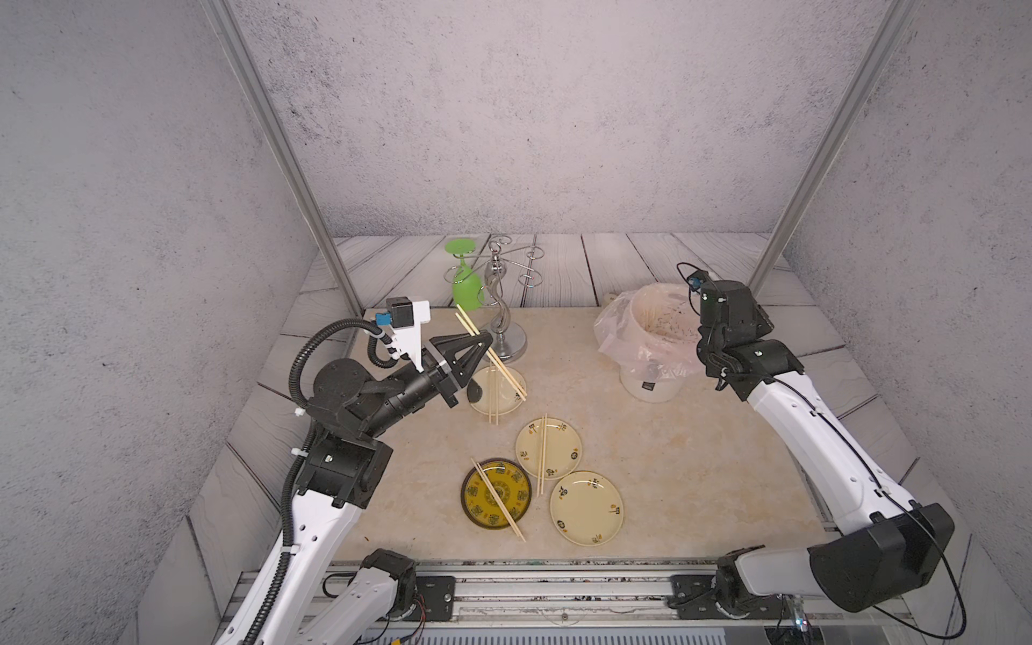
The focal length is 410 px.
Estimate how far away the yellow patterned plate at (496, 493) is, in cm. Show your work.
Edge pixels: (471, 468), (521, 518)
Actual span ≈ 15.2 cm
Span in the image = sqrt((521 - 471)^2 + (518 - 468)^2) = 71 px
Distance from the camera = focal length * actual span / span in the image = 410 * 15.2 / 71 = 87.8 cm
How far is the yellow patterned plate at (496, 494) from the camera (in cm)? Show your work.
Edge pixels: (471, 518), (521, 469)
Actual span ≈ 14.4 cm
Span in the image = sqrt((521 - 471)^2 + (518 - 469)^2) = 70 px
Distance from the camera = focal length * actual span / span in the image = 410 * 14.4 / 70 = 84.3 cm
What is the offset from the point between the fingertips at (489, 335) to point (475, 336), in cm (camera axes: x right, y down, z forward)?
-1.7, 0.2, -1.7
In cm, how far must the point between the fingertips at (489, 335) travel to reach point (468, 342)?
3.5
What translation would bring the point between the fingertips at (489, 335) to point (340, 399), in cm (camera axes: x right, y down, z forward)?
-14.5, 6.8, -13.7
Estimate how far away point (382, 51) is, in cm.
77.0
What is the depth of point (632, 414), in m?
1.015
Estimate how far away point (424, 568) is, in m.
0.832
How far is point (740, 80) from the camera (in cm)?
81.2
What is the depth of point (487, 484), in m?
0.870
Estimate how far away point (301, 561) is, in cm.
41.5
